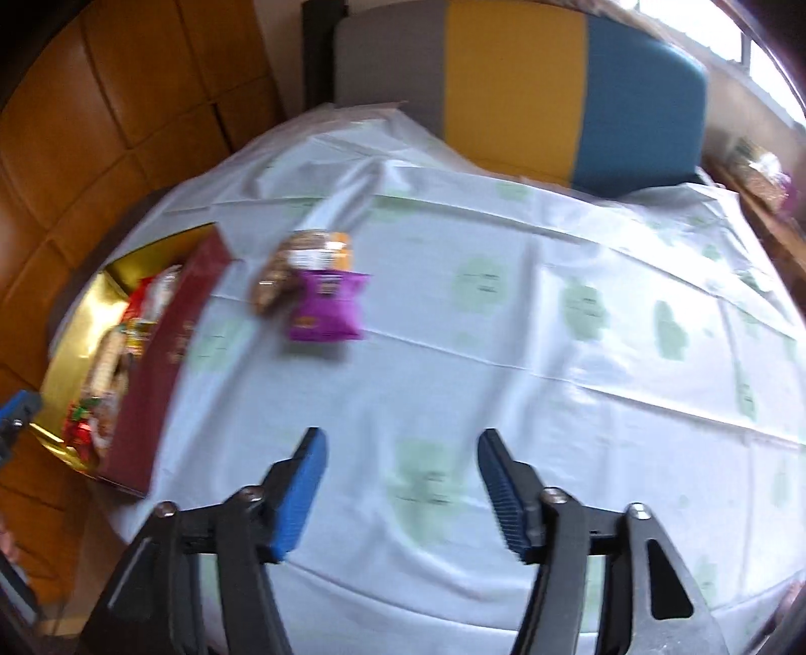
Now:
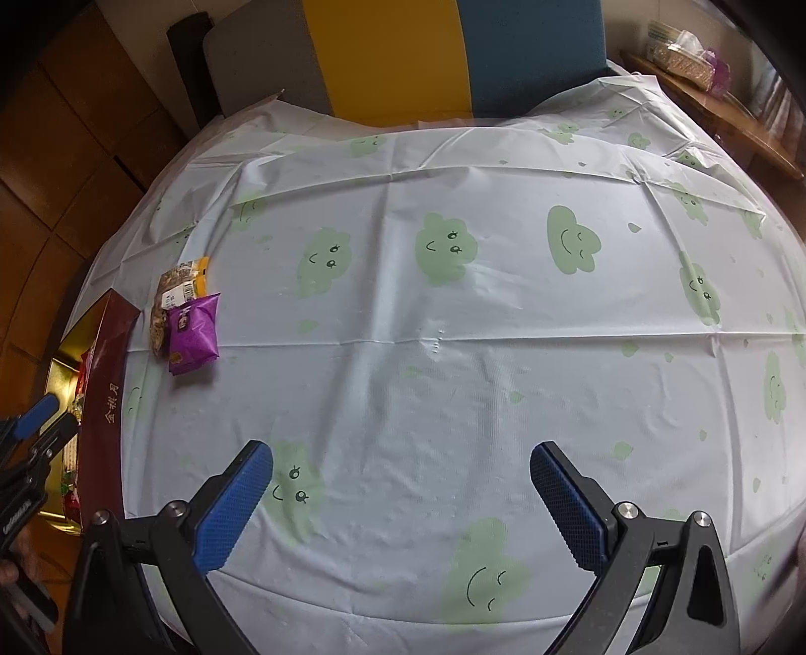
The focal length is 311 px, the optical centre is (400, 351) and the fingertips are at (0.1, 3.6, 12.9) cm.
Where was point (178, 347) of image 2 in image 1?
[317, 312]
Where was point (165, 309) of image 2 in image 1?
[292, 267]
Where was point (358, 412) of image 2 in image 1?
[507, 430]
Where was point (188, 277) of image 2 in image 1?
[324, 245]
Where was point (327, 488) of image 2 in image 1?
[466, 495]
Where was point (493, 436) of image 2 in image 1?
[609, 472]
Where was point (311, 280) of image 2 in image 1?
[469, 297]
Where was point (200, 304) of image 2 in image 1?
[348, 277]
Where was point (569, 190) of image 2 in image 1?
[670, 289]
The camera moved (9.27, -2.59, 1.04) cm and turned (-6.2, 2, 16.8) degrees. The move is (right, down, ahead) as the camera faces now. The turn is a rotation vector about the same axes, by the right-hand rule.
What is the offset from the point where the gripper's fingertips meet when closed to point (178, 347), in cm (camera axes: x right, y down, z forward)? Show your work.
Same point in image 1: (317, 312)
Lens distortion: too large to triangulate
Depth: about 18.9 cm
Right of the camera: about -16.6 cm
Down from the camera: about -0.3 cm
Offset = (right, down, depth) - fingertips = (-16.6, -0.3, 18.9) - (0.1, 3.6, 12.9) = (-16.7, -3.9, 6.0) cm
Between the fingers? no
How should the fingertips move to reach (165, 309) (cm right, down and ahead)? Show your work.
Same point in image 1: (292, 267)
Lens distortion: too large to triangulate
Depth: about 21.3 cm
Right of the camera: about -20.6 cm
Down from the camera: about -3.8 cm
Offset = (right, down, depth) - fingertips = (-20.6, -3.8, 21.3) - (0.1, 3.6, 12.9) = (-20.7, -7.4, 8.4) cm
Between the fingers? no
